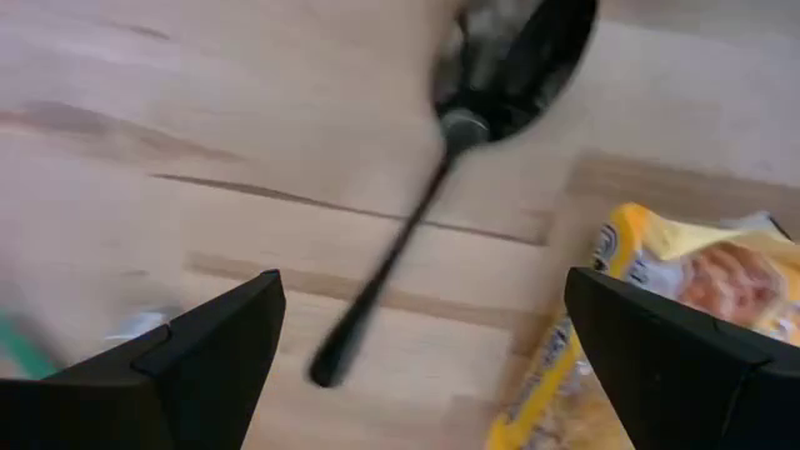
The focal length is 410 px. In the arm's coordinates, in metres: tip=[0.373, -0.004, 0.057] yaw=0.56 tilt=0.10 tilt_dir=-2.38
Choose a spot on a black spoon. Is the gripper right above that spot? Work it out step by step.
Black spoon: at (430, 188)
Where the gripper would land: (438, 210)
Error right in the image ≈ -0.003 m
Error up in the image ≈ 0.009 m
Image right, in the arm's axes = (cos(yaw), sin(yaw)) = (cos(0.56), sin(0.56)) = (0.847, 0.531)
Image up, in the arm's axes = (-sin(yaw), cos(yaw)) = (-0.531, 0.847)
Move = error right · image right + error up · image up = -0.003 · (0.847, 0.531) + 0.009 · (-0.531, 0.847) = (-0.007, 0.006) m
Goal = tip + move = (0.373, -0.004) + (-0.007, 0.006) = (0.366, 0.002) m
Length of the move = √((-0.007)² + 0.006²) = 0.009 m
Lined up (within 0.02 m)? 0.009 < 0.02, so yes
